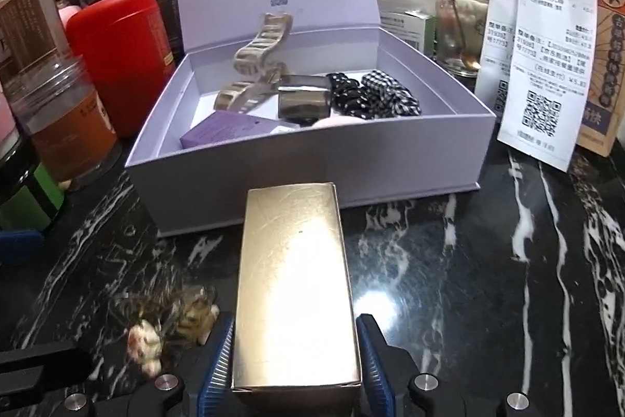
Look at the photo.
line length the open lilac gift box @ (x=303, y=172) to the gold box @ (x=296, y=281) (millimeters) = 74
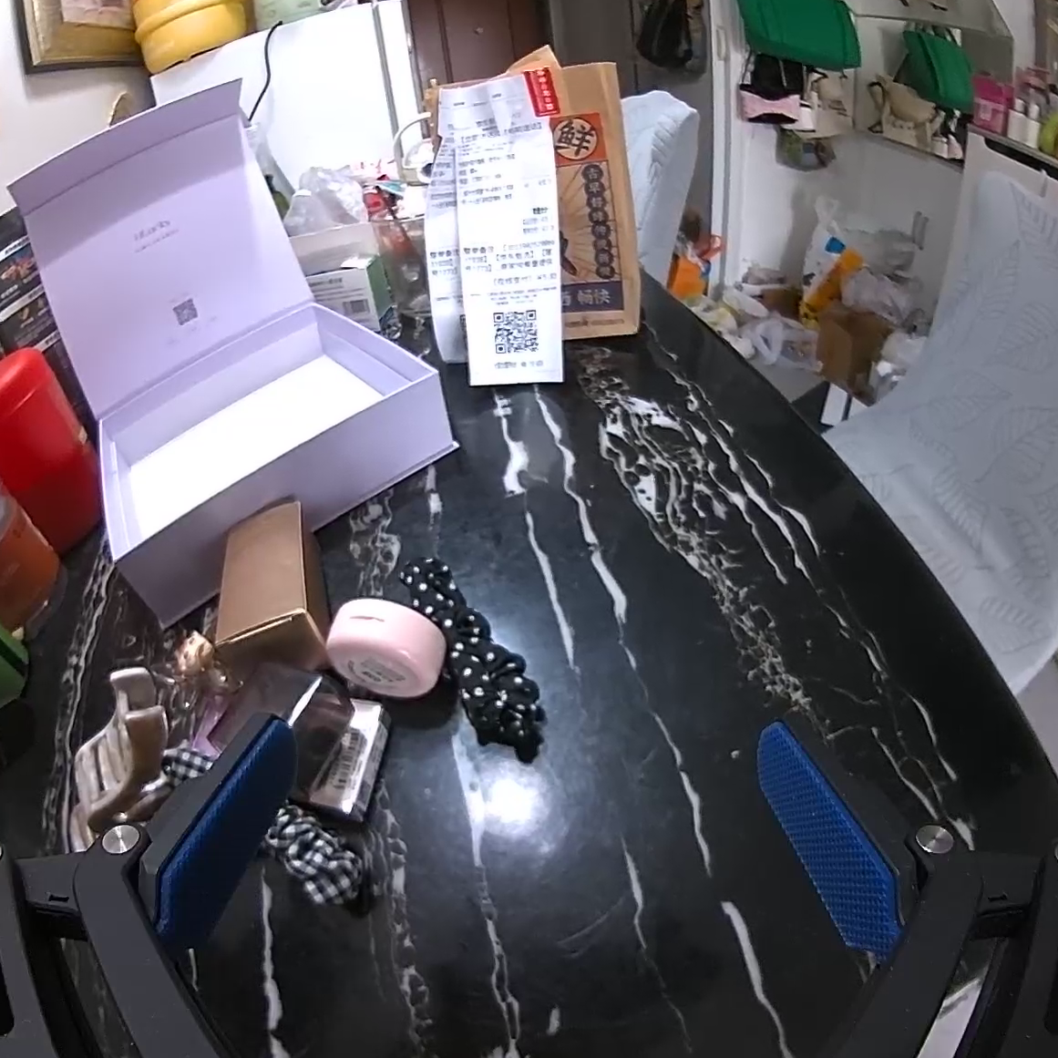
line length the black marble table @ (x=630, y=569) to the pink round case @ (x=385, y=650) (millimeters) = 133
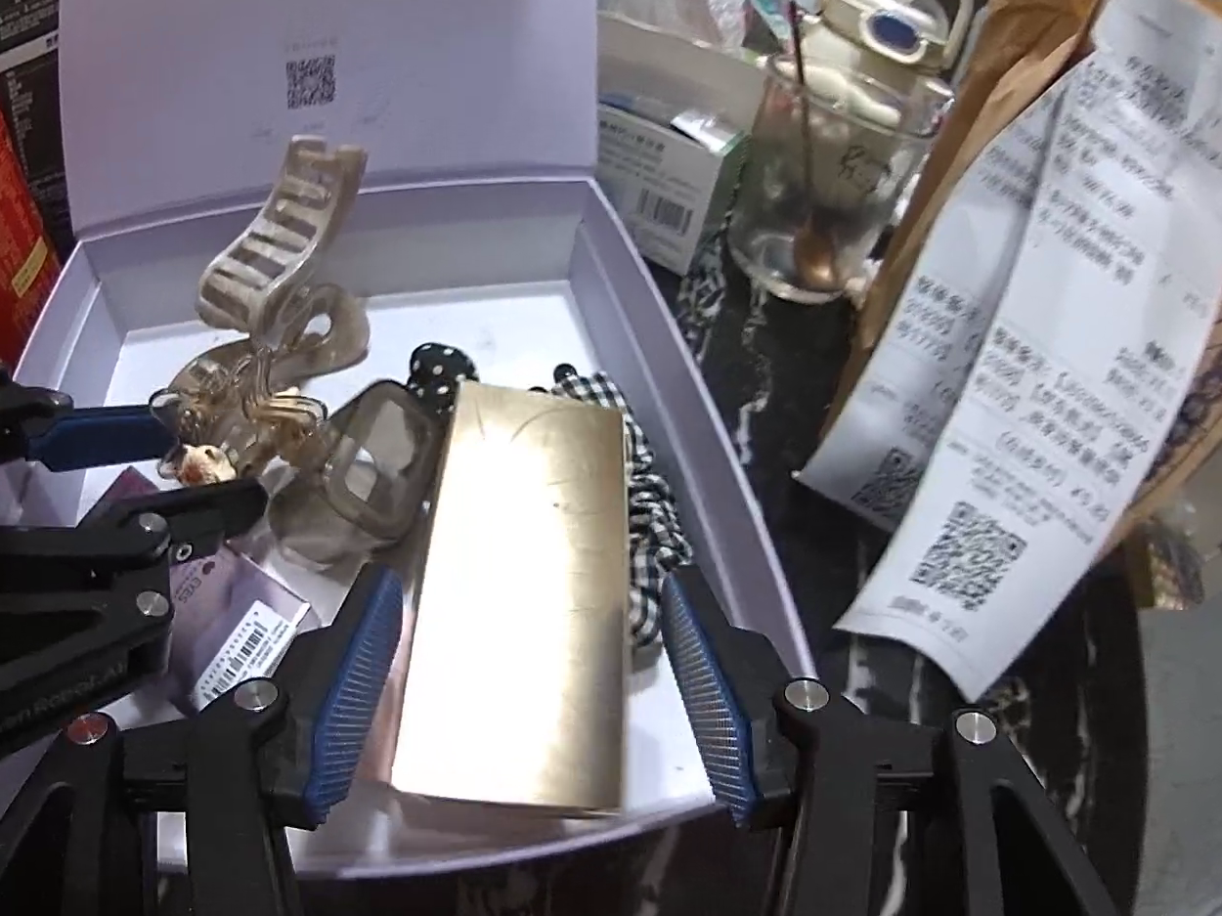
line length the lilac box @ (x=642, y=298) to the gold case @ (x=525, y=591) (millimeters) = 114
